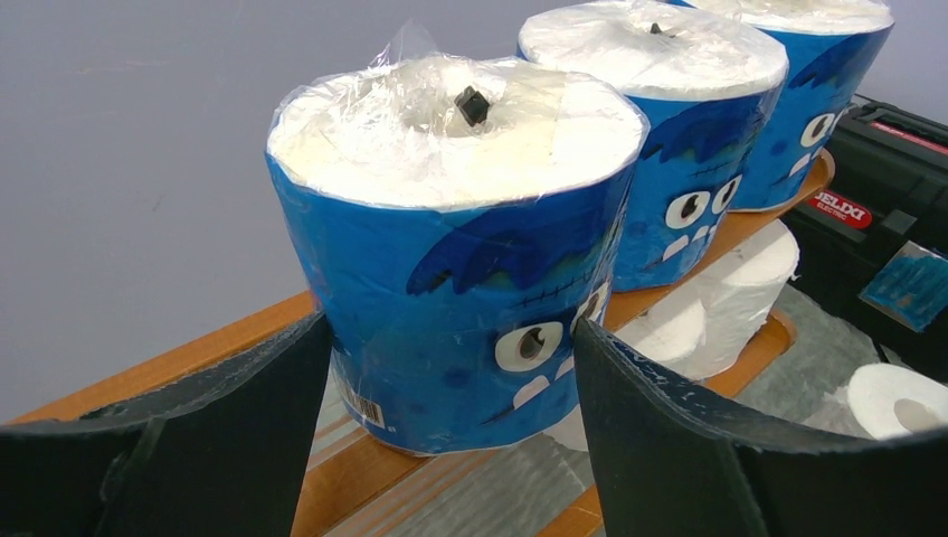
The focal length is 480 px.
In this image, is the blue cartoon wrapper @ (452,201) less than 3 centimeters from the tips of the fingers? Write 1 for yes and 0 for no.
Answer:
0
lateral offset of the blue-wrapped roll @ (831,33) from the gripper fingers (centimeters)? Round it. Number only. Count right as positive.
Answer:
17
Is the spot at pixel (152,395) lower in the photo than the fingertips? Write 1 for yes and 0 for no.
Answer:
1
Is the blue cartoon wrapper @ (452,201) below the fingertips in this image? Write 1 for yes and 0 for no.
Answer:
0
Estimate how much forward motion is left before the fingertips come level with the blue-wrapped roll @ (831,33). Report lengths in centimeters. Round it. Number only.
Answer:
14
